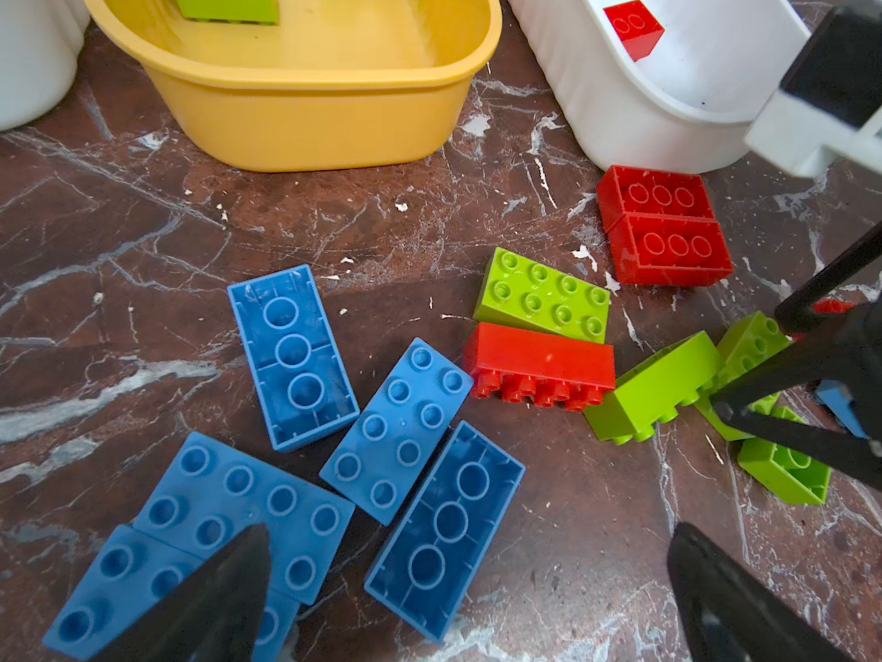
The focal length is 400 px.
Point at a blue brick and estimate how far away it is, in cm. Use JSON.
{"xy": [432, 554], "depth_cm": 14.6}
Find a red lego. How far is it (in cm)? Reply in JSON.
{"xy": [550, 369], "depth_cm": 17.1}
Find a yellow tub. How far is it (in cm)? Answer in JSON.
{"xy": [341, 87], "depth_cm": 15.4}
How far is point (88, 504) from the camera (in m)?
0.144
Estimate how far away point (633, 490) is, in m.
0.194
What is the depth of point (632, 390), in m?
0.177
